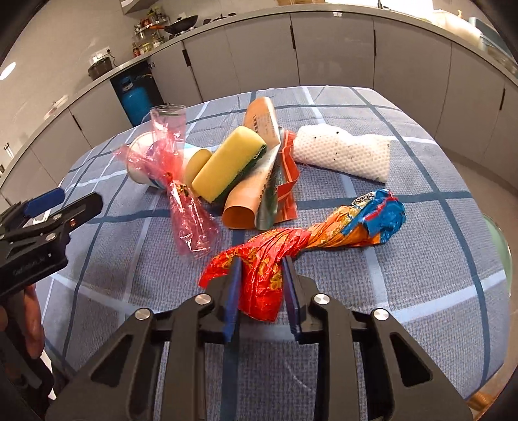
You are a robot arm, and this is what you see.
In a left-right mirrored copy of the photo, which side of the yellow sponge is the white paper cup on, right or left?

Right

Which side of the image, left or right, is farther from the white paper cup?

Right

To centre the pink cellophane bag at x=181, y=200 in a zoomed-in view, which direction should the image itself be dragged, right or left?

Right

